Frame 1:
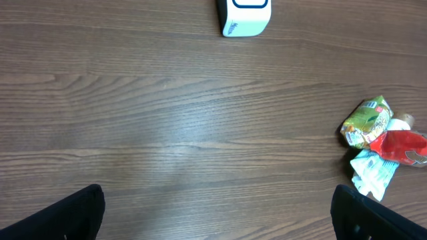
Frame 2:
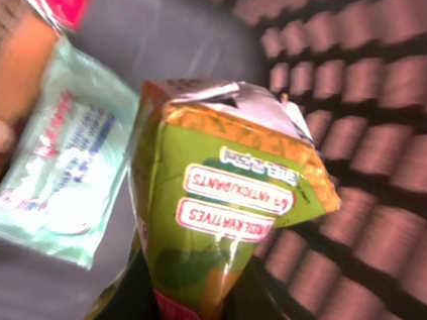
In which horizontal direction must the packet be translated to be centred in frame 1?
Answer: Left.
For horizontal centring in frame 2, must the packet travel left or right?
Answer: Right.
